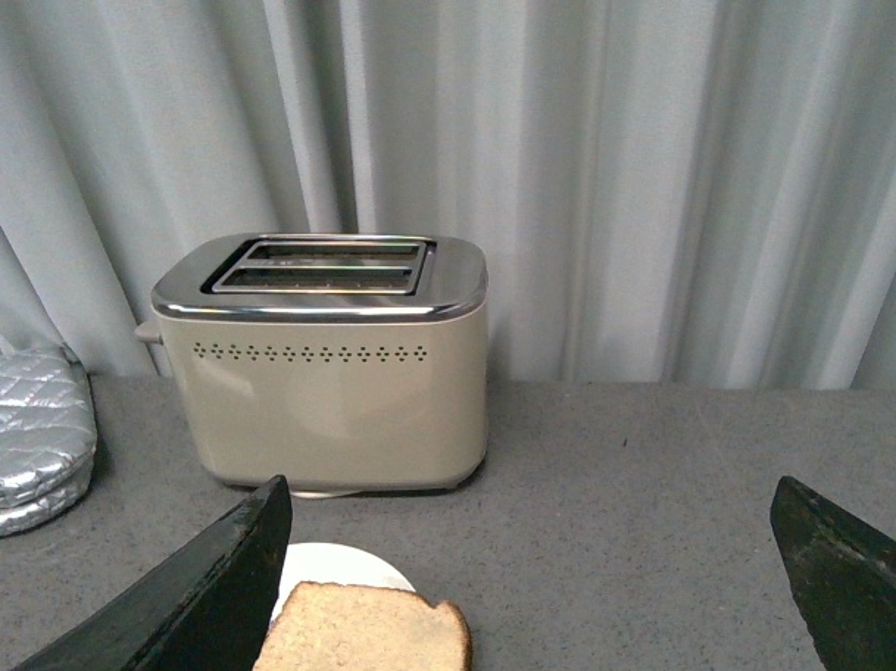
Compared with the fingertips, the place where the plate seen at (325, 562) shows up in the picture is lower.
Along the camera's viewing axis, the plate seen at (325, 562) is 42.0 cm out.
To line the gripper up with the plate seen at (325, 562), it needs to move 11.4 cm to the left.
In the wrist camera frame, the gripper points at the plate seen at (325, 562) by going down.
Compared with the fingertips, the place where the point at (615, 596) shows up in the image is lower.
